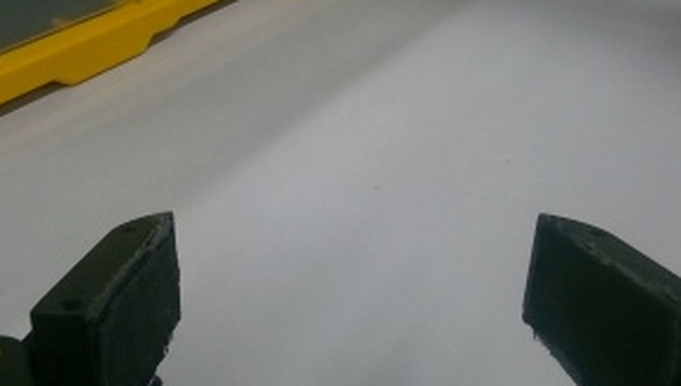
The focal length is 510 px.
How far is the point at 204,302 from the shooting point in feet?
0.643

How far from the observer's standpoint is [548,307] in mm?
96

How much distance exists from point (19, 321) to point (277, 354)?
0.321ft

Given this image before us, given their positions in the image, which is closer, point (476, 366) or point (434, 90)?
point (476, 366)

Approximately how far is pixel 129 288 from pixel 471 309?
0.163 meters

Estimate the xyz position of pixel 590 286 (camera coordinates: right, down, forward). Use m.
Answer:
(0.041, 0.016, 0.086)

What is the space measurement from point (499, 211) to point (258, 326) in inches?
5.00

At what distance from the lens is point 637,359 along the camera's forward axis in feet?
0.251

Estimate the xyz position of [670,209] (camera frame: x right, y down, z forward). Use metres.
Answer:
(0.163, 0.008, 0.261)

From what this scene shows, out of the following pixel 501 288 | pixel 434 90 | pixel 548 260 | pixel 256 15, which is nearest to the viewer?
pixel 548 260

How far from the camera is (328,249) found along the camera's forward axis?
22.0 centimetres

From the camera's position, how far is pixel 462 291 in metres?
0.214

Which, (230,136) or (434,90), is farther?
(434,90)

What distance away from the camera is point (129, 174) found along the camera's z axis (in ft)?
0.779

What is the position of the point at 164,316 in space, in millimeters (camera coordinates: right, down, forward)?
(-31, 22, 86)

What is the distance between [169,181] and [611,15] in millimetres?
350

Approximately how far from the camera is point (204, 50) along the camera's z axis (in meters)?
0.313

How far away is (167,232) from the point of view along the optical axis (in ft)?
0.292

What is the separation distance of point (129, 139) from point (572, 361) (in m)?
0.228

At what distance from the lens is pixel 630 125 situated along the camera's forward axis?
0.998 ft

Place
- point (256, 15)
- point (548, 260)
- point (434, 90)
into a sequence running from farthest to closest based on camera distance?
1. point (256, 15)
2. point (434, 90)
3. point (548, 260)

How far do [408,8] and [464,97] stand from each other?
105 millimetres

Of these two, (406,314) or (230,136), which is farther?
(230,136)
